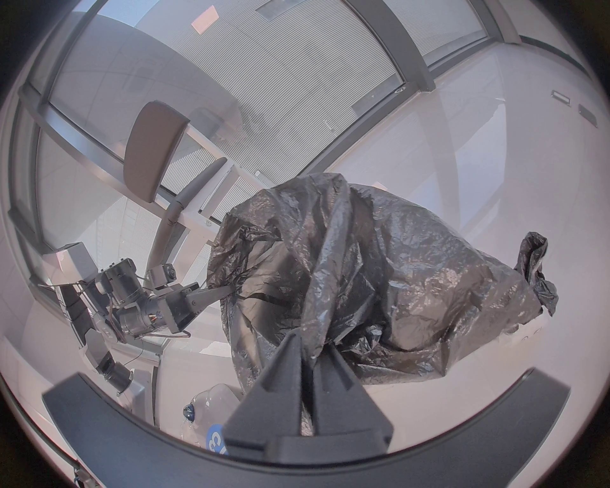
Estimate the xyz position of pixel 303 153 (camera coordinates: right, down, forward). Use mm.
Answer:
(-4, -498, 849)

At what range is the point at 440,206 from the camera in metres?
0.334

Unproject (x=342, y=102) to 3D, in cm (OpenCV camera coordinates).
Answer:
(20.2, -73.8, 68.6)

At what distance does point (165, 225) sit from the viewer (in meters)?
0.236

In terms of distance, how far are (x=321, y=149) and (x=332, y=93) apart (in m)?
0.306

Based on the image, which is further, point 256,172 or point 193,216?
point 256,172

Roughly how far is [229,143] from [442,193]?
0.917m

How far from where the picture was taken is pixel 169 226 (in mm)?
238

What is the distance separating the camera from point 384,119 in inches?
27.37

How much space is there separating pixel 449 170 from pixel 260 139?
81.8cm

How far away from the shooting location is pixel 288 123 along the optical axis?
722 mm

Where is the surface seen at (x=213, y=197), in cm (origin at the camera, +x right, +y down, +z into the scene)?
(-33.9, -17.3, 56.4)

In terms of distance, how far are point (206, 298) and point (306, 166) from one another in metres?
0.884

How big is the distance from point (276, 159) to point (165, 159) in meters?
0.554

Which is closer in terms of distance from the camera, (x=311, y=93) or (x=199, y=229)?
(x=199, y=229)

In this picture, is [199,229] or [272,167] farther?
[272,167]

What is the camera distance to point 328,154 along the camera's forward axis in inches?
31.87

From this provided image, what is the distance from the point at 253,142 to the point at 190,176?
15.09 inches

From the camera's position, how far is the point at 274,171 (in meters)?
0.881

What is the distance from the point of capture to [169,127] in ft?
1.214

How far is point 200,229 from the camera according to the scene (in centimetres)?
27.1
